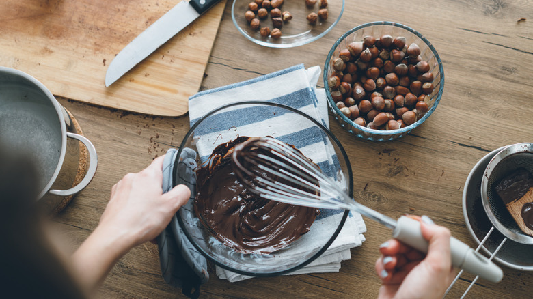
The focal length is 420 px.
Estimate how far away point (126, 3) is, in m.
0.578
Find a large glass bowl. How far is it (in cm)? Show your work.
Pixel: (301, 140)
Edges: (261, 102), (273, 275)
Size in the image = sqrt((273 - 261)^2 + (275 - 102)^2) = 173 px
Actual size ≈ 20.6 cm
Depth = focal length * actual size / size in the image = 420 * 20.6 / 173 = 50.0 cm
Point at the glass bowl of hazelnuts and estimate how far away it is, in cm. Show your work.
Pixel: (383, 80)
Edges: (333, 112), (434, 48)
Size in the image = sqrt((434 - 333)^2 + (112 - 48)^2) = 120 px
Actual size ≈ 15.0 cm
Depth = focal length * actual size / size in the image = 420 * 15.0 / 120 = 52.5 cm
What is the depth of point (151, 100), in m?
0.559
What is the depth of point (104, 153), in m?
0.557
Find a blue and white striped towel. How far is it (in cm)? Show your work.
Pixel: (285, 128)
Edges: (244, 81), (338, 269)
Size in the image = sqrt((338 - 244)^2 + (269 - 81)^2) = 210 px
Actual size ≈ 26.0 cm
Depth = focal length * actual size / size in the image = 420 * 26.0 / 210 = 52.0 cm
